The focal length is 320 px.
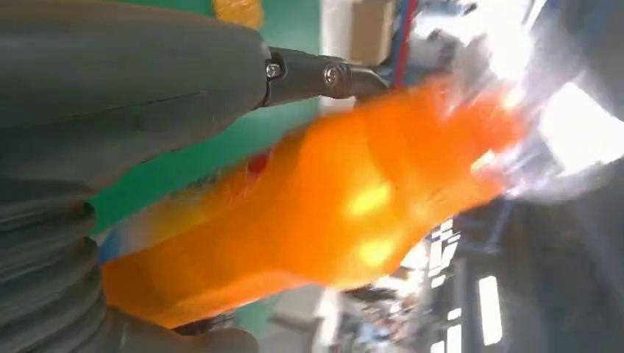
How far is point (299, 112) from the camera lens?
2.626ft

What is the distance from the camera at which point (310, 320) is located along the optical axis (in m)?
1.566

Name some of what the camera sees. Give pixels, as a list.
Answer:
- blurred bottle (346, 213)

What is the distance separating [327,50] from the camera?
3.078ft
